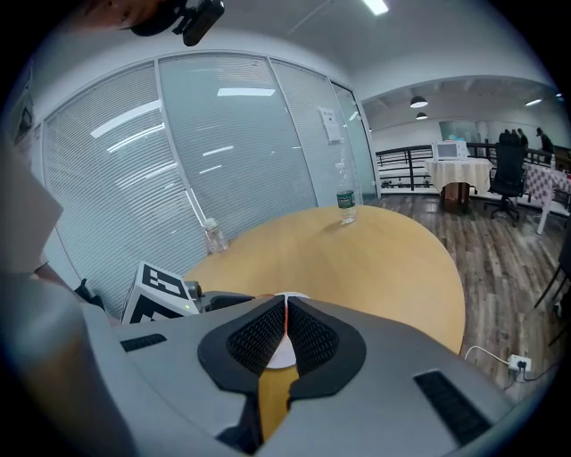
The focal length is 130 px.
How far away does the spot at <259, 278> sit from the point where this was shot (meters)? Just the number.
0.385
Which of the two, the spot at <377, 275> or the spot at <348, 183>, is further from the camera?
spot at <348, 183>
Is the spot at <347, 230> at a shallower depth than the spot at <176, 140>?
Yes
